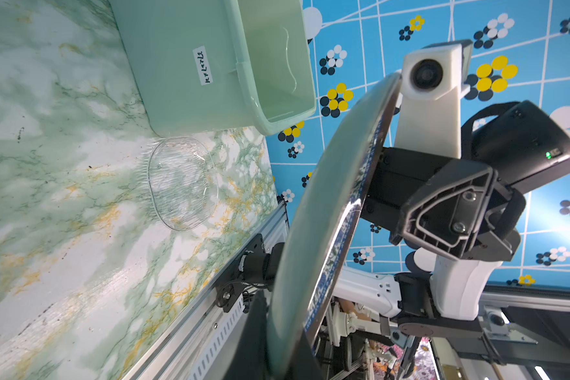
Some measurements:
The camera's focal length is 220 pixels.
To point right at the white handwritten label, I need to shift 7.7 cm left and 8.3 cm up.
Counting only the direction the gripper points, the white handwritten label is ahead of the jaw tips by 22.5 cm.
